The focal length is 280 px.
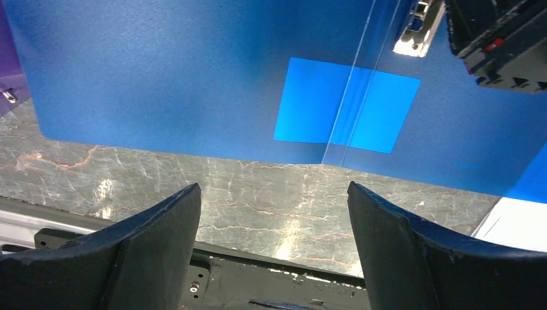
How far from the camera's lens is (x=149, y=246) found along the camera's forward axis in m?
0.088

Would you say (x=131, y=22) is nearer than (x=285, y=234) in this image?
Yes

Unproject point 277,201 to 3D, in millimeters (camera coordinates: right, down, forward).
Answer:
(-1, 47, 295)

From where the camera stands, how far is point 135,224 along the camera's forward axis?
91 mm

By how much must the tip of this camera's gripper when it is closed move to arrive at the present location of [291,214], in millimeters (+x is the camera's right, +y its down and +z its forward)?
(17, 45, 154)

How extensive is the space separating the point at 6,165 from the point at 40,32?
0.155m

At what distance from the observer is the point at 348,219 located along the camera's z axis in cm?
30.5

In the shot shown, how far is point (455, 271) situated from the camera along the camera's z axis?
6.0 cm

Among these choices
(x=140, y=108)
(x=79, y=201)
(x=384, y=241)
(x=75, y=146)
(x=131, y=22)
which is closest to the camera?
(x=384, y=241)

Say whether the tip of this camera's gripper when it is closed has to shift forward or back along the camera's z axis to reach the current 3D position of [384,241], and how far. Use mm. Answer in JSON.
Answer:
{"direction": "back", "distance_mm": 50}

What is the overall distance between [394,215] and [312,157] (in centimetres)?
17.6

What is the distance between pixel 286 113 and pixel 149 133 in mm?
127

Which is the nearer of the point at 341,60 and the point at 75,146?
the point at 341,60

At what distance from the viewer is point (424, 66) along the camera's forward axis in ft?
0.755

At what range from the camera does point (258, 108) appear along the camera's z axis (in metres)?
0.247

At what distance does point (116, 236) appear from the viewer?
0.080m

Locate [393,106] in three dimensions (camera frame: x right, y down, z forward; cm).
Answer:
(10.1, -4.4, 24.5)

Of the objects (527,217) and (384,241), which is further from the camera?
(527,217)

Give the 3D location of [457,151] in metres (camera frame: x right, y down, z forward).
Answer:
(0.171, -0.005, 0.266)

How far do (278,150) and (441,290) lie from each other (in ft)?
0.676

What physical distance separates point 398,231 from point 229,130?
195 millimetres

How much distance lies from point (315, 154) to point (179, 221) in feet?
0.575

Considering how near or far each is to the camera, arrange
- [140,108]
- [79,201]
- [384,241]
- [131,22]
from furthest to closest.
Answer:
1. [79,201]
2. [140,108]
3. [131,22]
4. [384,241]

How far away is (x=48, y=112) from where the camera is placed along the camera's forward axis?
0.788 ft

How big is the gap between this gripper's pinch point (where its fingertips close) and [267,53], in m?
0.128

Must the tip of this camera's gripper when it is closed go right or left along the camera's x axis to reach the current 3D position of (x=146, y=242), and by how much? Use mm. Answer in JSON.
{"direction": "left", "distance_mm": 38}

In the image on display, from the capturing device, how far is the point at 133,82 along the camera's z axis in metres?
0.237
